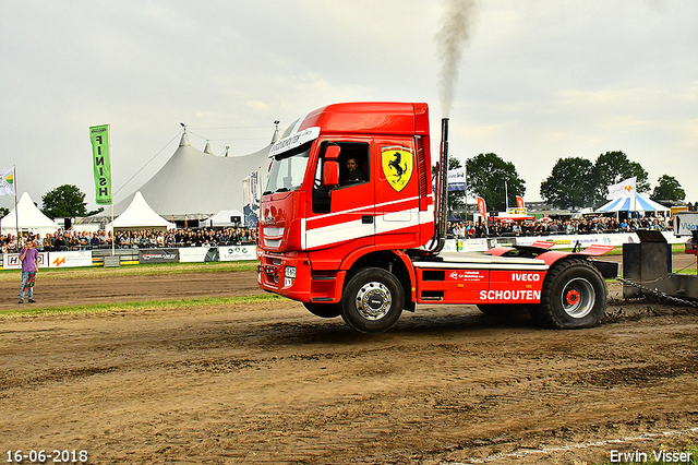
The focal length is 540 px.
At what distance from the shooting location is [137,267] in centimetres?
2738

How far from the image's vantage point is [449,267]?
310 inches

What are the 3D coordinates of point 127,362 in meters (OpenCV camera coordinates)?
(-2.80, 1.65, 6.79)

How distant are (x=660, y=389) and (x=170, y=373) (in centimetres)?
519

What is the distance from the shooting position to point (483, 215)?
2927cm

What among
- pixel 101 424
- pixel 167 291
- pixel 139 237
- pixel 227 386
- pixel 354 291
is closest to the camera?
pixel 101 424

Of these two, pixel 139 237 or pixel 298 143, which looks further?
pixel 139 237

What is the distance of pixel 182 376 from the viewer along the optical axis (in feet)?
19.9

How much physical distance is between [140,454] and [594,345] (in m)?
5.87

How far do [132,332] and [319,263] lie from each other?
3992 millimetres

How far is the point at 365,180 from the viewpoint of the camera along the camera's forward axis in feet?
24.4

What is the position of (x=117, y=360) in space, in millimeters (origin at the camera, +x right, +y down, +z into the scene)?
(-2987, 1652, 6930)

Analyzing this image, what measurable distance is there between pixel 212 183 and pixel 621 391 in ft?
146

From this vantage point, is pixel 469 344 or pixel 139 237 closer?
pixel 469 344

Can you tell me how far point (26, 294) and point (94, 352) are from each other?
10.8 m

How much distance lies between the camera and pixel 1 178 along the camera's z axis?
32.7 metres

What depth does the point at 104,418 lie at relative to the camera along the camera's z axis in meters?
4.73

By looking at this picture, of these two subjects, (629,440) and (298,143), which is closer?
(629,440)

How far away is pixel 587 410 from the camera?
4.75 metres

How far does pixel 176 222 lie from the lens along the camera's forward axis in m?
45.5

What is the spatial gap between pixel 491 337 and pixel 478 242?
2300cm

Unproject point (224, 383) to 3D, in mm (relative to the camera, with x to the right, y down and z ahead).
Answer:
(-1335, 1615, 5750)

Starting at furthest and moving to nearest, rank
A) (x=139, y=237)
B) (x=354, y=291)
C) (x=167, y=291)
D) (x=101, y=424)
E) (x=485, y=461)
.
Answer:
1. (x=139, y=237)
2. (x=167, y=291)
3. (x=354, y=291)
4. (x=101, y=424)
5. (x=485, y=461)
